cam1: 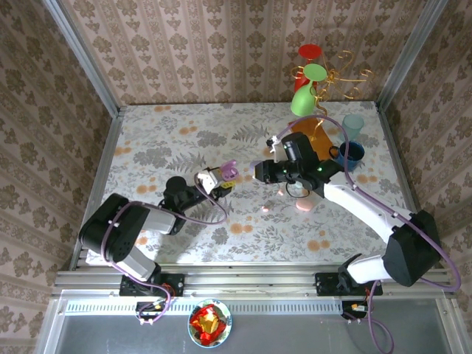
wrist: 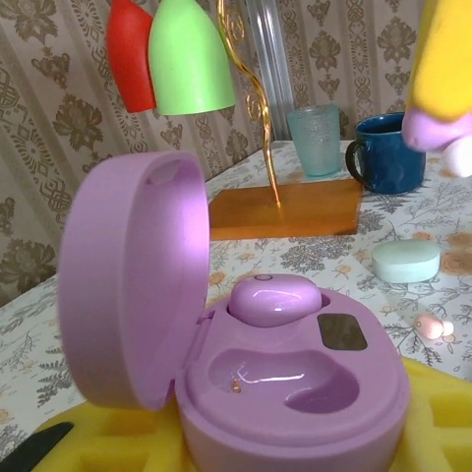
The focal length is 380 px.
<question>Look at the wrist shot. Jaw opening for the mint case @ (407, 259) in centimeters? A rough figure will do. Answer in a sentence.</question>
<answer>The width across the mint case @ (407, 259) works out to 6 cm.</answer>
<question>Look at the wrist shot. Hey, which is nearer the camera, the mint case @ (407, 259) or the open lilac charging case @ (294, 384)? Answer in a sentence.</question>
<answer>Of the mint case @ (407, 259) and the open lilac charging case @ (294, 384), the shallower in depth is the open lilac charging case.</answer>
